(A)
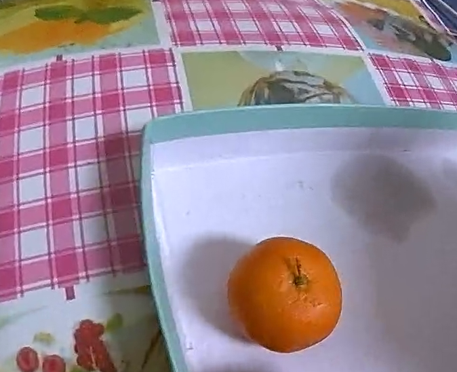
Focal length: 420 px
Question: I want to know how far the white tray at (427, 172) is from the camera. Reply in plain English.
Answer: It's about 20.6cm away.

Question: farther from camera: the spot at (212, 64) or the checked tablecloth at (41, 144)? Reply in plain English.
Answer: The spot at (212, 64) is the farther one.

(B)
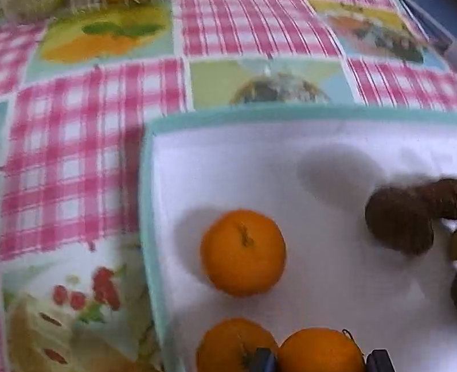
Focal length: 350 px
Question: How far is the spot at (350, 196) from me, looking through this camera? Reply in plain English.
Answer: Looks like 19.4cm.

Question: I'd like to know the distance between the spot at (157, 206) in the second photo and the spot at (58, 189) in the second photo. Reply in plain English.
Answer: About 6.3cm, straight-line.

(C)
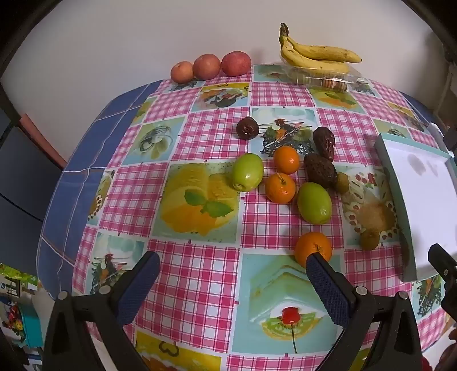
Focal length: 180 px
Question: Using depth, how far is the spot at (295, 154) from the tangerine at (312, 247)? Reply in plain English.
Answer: Around 10.9cm.

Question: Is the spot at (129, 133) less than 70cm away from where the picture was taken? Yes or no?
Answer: yes

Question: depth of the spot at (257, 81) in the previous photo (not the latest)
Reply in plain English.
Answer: That's 22.9cm.

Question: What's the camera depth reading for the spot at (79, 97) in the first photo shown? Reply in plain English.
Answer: Approximately 19.1cm.

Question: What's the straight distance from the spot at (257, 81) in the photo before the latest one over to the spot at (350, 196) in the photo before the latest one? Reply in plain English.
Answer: About 9.8cm apart.

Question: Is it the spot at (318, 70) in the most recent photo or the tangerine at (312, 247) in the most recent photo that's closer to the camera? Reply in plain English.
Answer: I'd say the tangerine at (312, 247) in the most recent photo.

